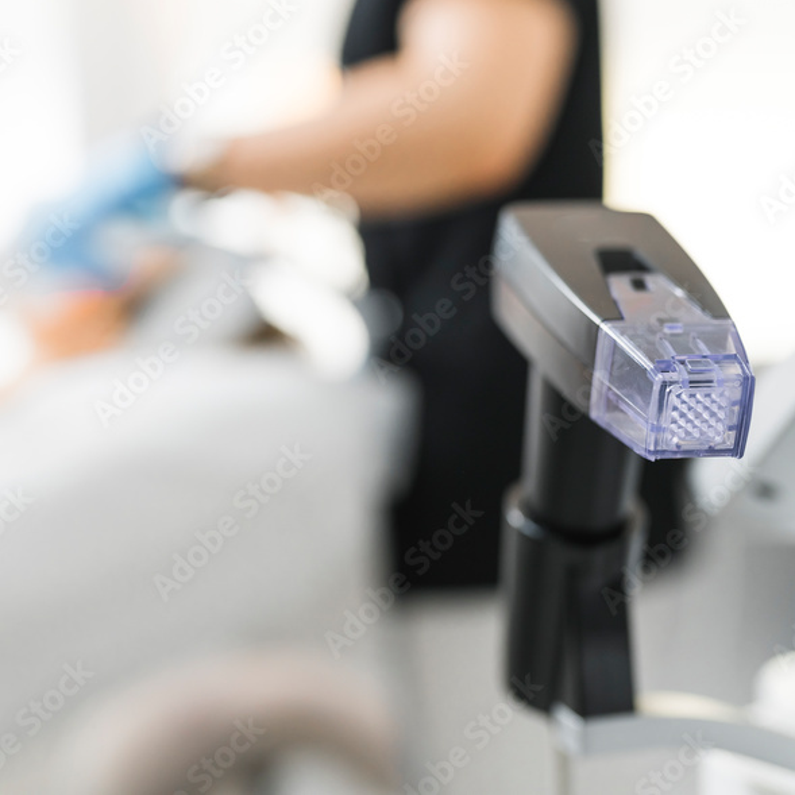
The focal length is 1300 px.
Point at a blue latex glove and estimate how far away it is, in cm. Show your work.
Location: (93, 211)
Edges: (45, 270), (151, 158)
Apparent span = √((151 − 45)² + (270 − 158)²) = 154 px
Real span ≈ 15.0 cm
Distance = focal length × real span ÷ apparent span = 1300 × 15.0 ÷ 154 = 126.6 cm
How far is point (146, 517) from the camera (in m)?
0.973
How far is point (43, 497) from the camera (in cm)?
91.8
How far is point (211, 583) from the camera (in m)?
1.012
